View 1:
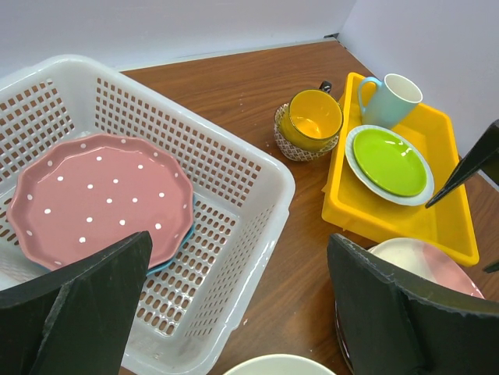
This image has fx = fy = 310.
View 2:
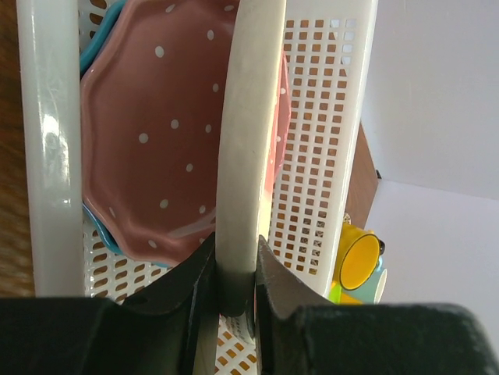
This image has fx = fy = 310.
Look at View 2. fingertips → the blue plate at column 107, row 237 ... 8.7 cm
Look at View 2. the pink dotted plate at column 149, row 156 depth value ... 18.9 cm
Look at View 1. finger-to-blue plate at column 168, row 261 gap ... 23.1 cm
